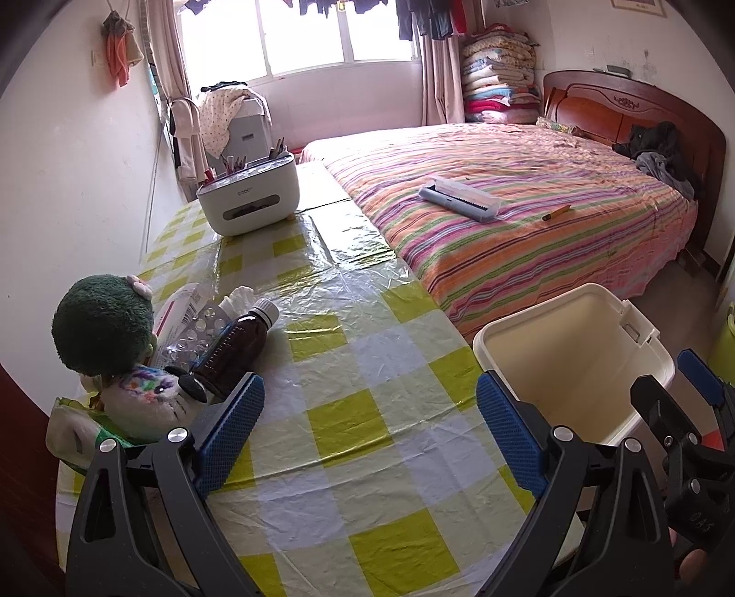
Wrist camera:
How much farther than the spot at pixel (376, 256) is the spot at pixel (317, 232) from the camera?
3.5 in, approximately.
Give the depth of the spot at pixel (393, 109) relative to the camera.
Maybe 94.0 in.
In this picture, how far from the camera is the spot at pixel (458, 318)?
15.2 in, roughly.
